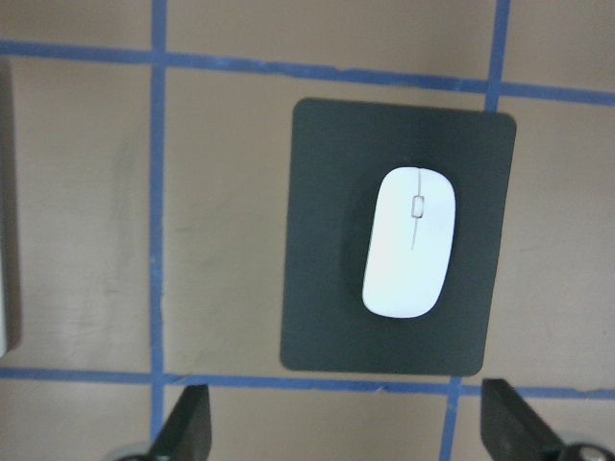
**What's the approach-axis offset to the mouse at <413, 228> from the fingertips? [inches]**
Around 6 inches.

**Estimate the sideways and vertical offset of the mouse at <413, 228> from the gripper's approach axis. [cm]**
Right: 6 centimetres; up: 4 centimetres.

